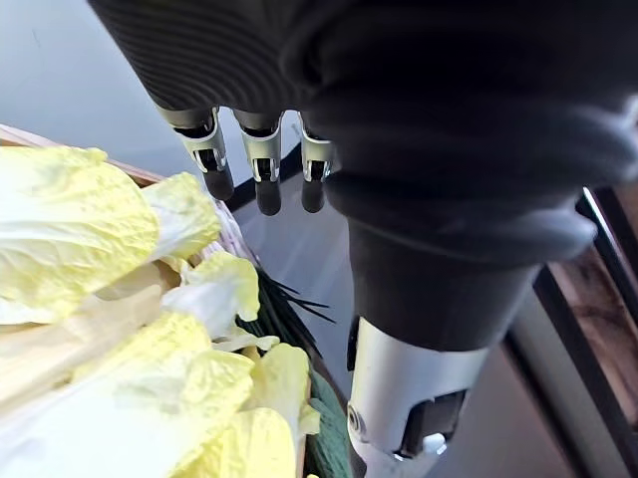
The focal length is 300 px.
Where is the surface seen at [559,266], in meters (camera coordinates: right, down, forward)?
(0.307, 0.023, 0.397)

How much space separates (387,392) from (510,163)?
6.4 centimetres

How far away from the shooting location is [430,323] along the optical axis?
2.61 inches

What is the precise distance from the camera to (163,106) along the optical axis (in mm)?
94

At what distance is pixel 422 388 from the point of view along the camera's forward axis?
0.254 ft

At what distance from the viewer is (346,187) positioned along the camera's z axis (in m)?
0.061

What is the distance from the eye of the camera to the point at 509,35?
39 millimetres

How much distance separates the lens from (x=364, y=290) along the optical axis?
0.073 meters

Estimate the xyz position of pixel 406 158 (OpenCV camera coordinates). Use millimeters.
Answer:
(14, -16, 53)

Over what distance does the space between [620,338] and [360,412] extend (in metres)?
0.492

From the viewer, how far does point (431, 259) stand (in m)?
0.058

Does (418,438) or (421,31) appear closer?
(421,31)

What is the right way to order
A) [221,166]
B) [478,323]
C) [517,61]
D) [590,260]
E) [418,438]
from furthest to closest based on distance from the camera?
[590,260] → [221,166] → [418,438] → [478,323] → [517,61]

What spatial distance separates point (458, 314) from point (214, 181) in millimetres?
144

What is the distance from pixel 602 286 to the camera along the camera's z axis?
1.281ft

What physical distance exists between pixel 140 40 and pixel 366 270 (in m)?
0.067

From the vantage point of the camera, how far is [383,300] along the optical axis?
0.228ft

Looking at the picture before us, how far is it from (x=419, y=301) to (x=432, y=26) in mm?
48

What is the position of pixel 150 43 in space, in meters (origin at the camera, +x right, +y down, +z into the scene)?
(-0.036, -0.042, 0.062)

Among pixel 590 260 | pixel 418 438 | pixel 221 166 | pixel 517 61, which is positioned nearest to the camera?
pixel 517 61

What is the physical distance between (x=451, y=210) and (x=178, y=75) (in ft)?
0.227

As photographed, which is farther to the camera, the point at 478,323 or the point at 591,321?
the point at 591,321

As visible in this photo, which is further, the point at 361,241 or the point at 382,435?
the point at 382,435
